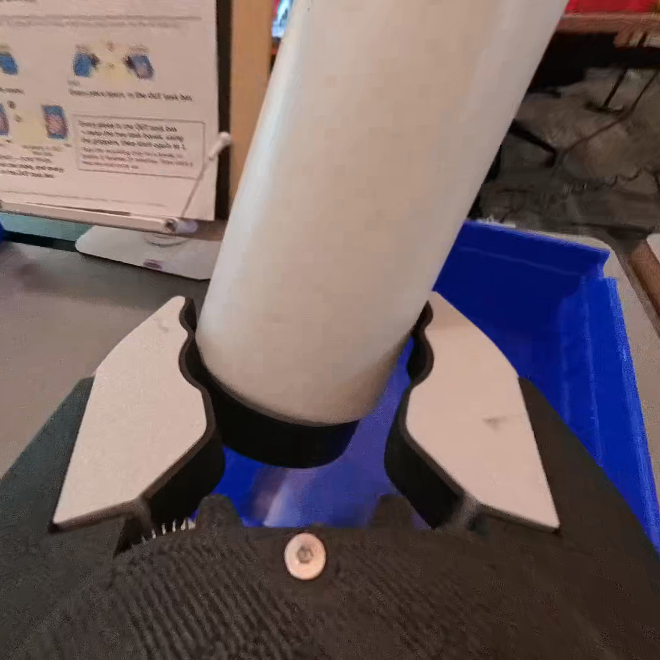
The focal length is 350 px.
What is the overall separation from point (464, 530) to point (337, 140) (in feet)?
0.272

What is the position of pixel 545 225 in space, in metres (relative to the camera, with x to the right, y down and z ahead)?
(1.001, -0.499, 1.683)

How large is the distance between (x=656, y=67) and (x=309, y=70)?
1742 millimetres

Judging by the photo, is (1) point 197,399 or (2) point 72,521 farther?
(1) point 197,399

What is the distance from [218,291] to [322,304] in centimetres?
3.1

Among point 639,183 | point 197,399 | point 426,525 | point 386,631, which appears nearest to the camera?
point 386,631

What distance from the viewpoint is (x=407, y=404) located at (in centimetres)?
8.2

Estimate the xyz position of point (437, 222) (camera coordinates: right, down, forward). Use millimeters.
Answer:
(26, -27, 88)

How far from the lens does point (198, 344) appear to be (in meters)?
0.104

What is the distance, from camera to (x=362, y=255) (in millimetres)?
85

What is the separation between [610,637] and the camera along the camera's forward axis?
0.051 metres

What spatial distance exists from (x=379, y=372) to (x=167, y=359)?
0.059m

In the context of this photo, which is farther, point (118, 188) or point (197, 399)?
point (118, 188)

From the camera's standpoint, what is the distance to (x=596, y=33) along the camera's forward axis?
1142mm

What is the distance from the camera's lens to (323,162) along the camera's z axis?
0.078 m

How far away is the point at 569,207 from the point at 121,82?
2075 mm

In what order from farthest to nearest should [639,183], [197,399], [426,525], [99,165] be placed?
[639,183], [99,165], [426,525], [197,399]

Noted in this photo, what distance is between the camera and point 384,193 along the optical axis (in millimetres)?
80

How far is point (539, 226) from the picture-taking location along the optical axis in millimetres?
1673

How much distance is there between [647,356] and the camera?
0.352 metres

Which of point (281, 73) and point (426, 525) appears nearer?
point (281, 73)

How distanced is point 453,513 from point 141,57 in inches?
14.60

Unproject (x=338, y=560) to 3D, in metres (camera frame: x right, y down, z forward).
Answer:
(0.001, 0.033, 0.051)
